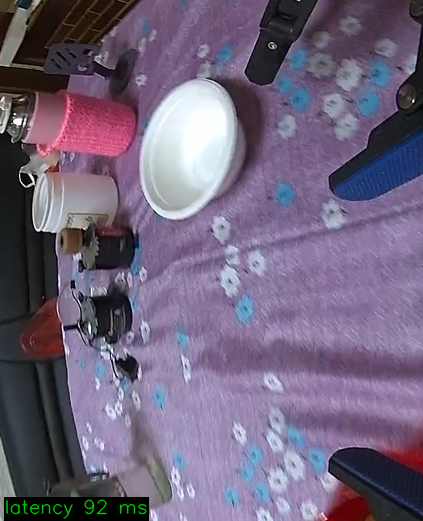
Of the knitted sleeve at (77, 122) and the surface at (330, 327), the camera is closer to the surface at (330, 327).
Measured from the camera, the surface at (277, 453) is 11.0 inches away.
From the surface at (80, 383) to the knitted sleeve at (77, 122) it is 17.9 inches.
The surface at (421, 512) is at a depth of 2.2 inches.
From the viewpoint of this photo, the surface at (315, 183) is 10.3 inches away.
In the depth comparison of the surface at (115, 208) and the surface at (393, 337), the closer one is the surface at (393, 337).
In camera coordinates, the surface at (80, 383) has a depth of 23.8 inches.
